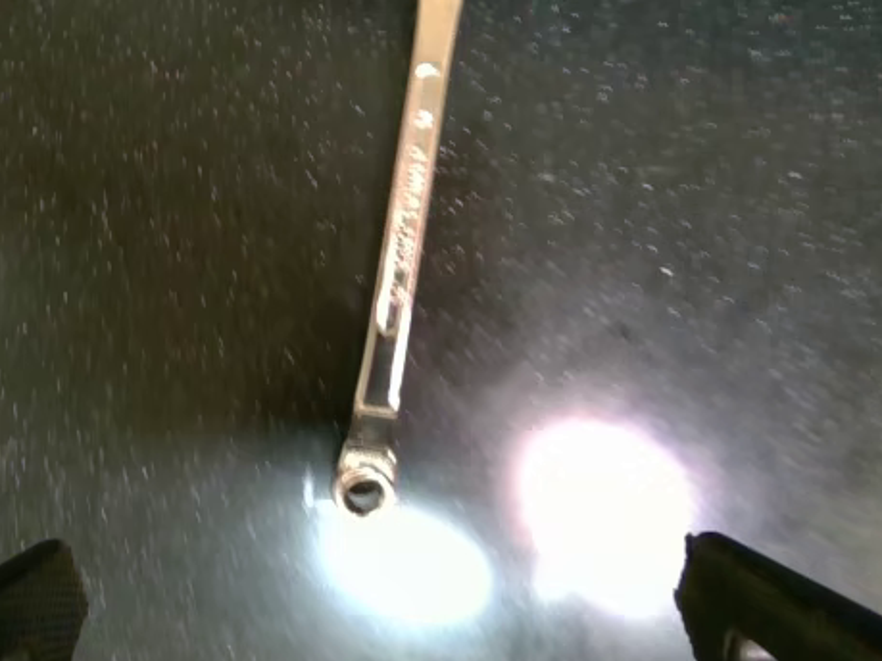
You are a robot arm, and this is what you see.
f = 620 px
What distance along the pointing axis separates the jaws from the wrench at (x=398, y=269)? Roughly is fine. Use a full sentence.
Along the tool axis, the wrench at (x=398, y=269) sits beyond the tool tip by 11 cm.
